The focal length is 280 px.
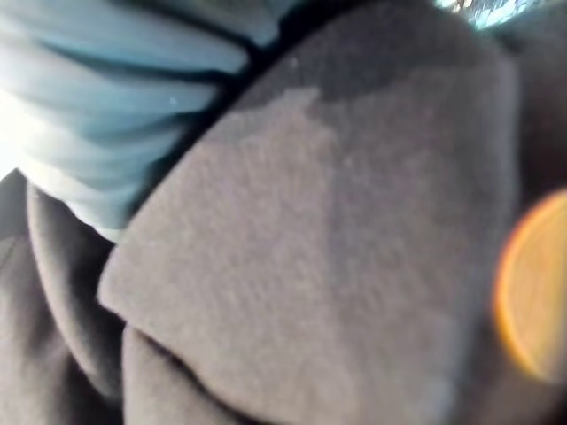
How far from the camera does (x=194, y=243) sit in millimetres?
69

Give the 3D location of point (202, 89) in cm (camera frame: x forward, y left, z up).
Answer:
(6.2, 1.5, 3.0)

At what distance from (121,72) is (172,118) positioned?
0.014 metres

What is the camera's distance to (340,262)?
62 millimetres

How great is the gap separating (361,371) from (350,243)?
26 mm

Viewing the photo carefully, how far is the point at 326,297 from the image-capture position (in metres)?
0.061

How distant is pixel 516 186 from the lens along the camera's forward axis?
0.055 meters

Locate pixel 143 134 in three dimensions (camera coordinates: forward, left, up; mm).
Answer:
(64, 29, 21)

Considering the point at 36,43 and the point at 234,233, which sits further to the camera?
the point at 234,233

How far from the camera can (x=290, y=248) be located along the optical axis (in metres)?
0.065

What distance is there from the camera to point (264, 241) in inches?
2.59

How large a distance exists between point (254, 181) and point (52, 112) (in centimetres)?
4.3

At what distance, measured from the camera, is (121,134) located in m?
0.062

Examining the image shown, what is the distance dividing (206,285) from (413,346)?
0.047m

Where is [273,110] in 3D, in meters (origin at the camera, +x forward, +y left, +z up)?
(0.067, -0.001, 0.027)

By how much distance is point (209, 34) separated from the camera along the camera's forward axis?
55mm

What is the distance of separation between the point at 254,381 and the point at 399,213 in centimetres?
4.9

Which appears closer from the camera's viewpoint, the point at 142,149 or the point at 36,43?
the point at 36,43

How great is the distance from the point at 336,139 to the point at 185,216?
4.0 centimetres

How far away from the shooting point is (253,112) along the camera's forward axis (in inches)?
2.66
